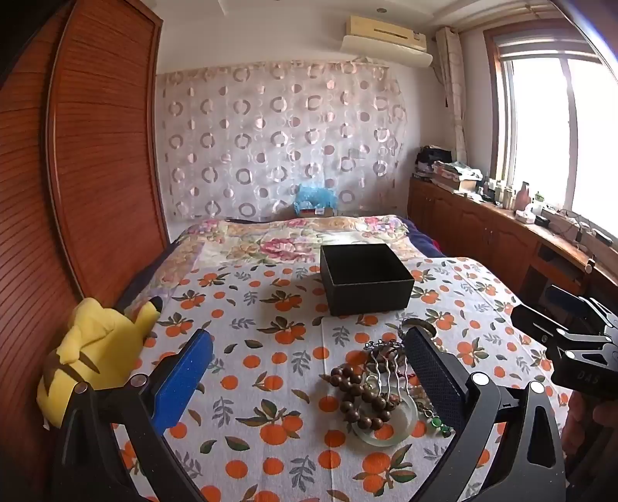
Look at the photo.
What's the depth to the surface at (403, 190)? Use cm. 219.4 centimeters
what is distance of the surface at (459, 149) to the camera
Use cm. 167.7 centimeters
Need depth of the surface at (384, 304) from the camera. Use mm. 345 millimeters
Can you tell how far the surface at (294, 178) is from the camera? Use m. 2.079 meters
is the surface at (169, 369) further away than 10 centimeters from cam No
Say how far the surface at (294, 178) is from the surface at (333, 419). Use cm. 209.8 centimeters
